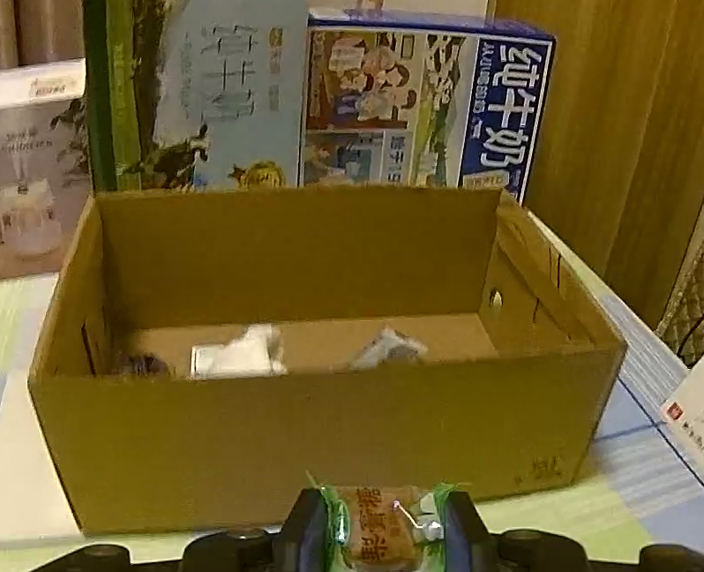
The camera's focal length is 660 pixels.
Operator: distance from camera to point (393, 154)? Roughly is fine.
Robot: around 0.71 m
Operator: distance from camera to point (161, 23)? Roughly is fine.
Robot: around 0.52 m
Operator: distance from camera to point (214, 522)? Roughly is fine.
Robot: around 0.38 m
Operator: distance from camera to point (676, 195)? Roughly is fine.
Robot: around 1.02 m
